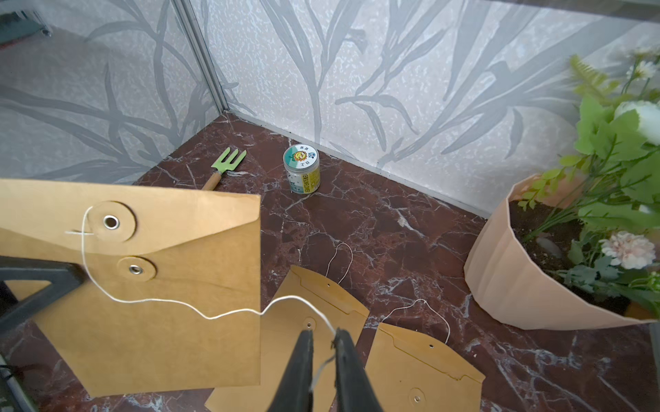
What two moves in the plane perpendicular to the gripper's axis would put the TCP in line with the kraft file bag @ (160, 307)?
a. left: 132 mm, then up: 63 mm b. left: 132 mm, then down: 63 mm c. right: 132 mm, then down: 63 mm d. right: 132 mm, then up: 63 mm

b

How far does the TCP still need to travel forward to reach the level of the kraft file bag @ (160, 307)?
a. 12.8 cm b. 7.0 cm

b

